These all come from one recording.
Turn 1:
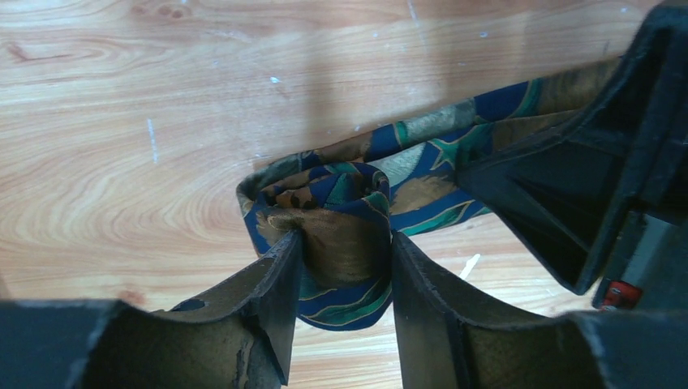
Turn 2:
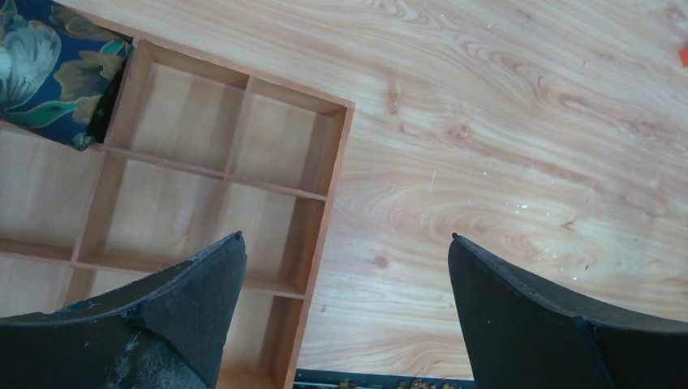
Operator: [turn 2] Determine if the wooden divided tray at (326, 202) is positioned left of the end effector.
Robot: Yes
